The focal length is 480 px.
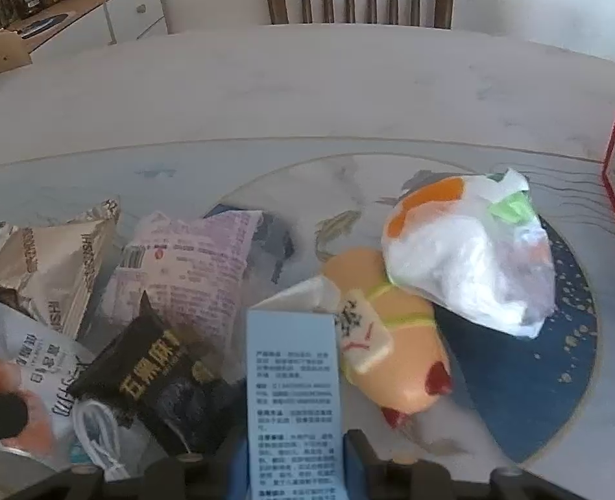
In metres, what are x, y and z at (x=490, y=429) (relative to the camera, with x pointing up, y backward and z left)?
(-0.077, -0.192, -0.082)

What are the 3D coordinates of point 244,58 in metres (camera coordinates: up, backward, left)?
(0.220, -0.516, 0.070)

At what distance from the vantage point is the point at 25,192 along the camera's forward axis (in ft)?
1.198

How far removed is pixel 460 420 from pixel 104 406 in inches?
5.96

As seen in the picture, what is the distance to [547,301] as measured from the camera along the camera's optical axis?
187 millimetres

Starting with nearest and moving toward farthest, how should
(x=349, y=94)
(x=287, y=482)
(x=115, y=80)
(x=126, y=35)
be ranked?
(x=287, y=482) < (x=349, y=94) < (x=115, y=80) < (x=126, y=35)

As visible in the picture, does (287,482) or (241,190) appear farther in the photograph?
(241,190)

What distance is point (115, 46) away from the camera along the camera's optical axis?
62.5 centimetres

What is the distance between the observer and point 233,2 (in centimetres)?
115.8

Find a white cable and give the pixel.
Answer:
[99,427]

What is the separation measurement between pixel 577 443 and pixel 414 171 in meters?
0.212

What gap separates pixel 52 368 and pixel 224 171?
19.9 centimetres

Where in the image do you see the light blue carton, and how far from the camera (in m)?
(294, 401), 0.134 m

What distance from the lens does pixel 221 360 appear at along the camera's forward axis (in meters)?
0.205

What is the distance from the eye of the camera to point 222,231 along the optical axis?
0.230m

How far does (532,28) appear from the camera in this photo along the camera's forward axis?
108.7 centimetres

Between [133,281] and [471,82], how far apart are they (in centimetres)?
38.0

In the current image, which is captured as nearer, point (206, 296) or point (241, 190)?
point (206, 296)

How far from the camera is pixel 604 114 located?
405 millimetres
